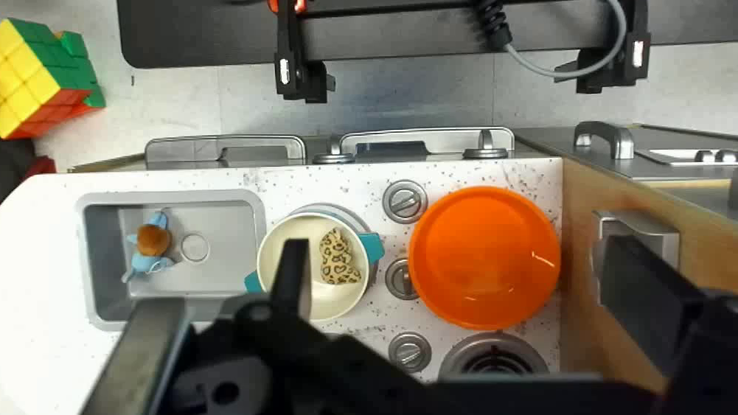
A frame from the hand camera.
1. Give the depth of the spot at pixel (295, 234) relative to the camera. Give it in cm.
~61.3 centimetres
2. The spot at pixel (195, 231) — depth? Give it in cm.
~73.9 centimetres
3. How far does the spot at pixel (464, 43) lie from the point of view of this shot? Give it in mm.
~436 millimetres
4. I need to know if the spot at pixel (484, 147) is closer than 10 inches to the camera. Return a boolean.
false
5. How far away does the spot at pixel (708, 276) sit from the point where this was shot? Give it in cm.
~31.3 centimetres
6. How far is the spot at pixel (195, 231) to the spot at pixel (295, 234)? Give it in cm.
~19.9 centimetres
